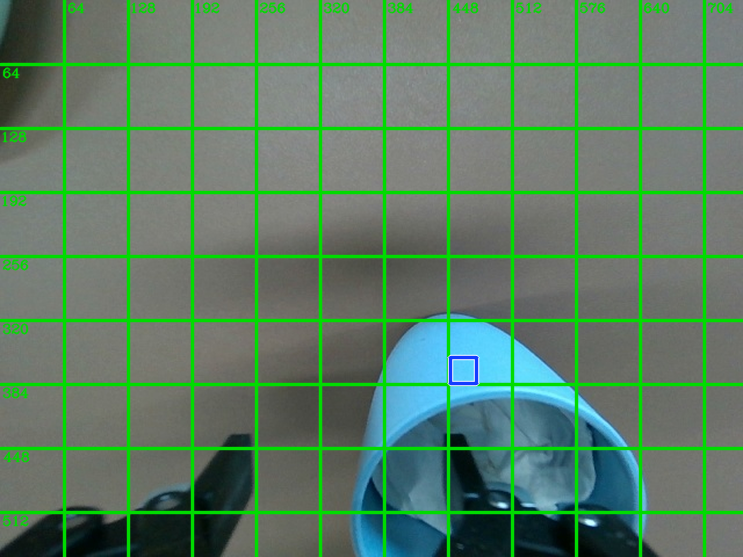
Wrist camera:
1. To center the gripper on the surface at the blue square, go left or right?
right
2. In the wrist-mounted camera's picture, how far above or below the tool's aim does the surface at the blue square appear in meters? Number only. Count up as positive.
+0.038
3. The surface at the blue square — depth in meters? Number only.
0.137
